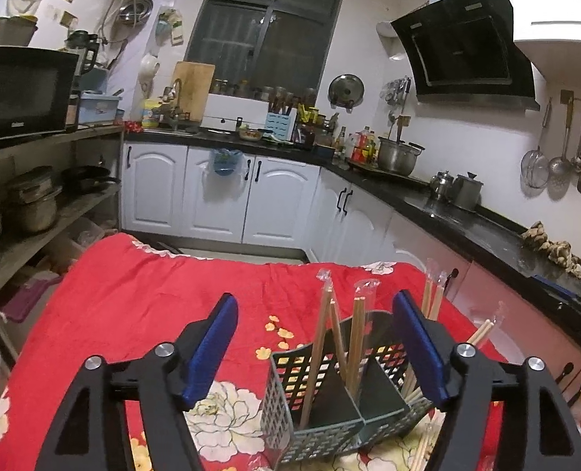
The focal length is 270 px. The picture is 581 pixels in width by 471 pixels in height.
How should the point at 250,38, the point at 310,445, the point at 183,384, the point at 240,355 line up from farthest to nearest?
the point at 250,38 → the point at 240,355 → the point at 310,445 → the point at 183,384

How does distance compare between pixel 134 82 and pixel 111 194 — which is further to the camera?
pixel 134 82

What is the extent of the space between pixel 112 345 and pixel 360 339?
0.31 m

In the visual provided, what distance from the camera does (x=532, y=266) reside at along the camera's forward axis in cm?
42.5

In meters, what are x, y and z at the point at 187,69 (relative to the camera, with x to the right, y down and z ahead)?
(-0.803, -1.247, 1.616)

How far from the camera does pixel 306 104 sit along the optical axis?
194.0 centimetres

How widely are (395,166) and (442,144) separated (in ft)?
1.19

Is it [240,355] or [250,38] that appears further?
[250,38]

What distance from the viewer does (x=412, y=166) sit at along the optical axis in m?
1.27

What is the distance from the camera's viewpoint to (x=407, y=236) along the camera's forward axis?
0.79m

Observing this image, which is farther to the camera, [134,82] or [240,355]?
[134,82]

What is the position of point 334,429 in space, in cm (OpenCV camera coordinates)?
(3.1, 15.1, 16.3)

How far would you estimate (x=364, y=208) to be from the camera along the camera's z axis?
1078 millimetres

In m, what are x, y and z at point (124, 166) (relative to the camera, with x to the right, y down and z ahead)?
(-1.015, -0.408, 1.346)

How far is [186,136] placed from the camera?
4.509 feet

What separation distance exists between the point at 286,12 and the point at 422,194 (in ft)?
6.35

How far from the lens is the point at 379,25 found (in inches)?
65.99

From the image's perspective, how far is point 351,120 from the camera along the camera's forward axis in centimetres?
201.8

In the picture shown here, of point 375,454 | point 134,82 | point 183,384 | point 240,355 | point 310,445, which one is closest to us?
point 183,384

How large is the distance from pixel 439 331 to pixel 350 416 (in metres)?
0.16

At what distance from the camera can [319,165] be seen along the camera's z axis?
5.233 feet

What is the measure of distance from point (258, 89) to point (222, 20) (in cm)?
78.0

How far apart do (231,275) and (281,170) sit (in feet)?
3.81
